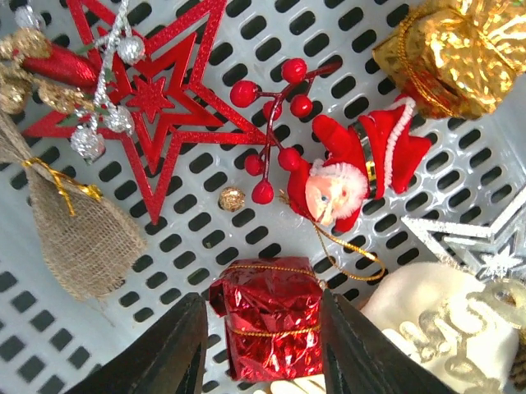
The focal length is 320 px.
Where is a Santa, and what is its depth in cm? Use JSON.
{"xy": [353, 168], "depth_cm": 11.4}
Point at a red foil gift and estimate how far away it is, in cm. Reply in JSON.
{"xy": [267, 332], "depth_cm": 10.6}
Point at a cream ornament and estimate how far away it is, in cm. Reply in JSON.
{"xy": [436, 328], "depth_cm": 11.4}
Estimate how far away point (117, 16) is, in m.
0.115
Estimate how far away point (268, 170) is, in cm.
13.0
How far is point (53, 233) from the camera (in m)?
0.125
